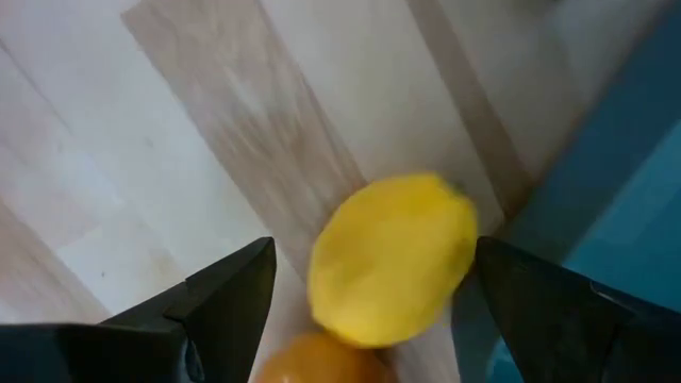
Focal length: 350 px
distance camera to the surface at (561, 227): 10.5 centimeters
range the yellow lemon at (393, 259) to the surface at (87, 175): 12.5 centimeters
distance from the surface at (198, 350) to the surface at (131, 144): 10.3 centimeters
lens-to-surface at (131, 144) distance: 13.3 centimeters
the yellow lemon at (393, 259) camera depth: 10.5 centimeters
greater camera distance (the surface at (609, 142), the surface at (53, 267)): the surface at (53, 267)
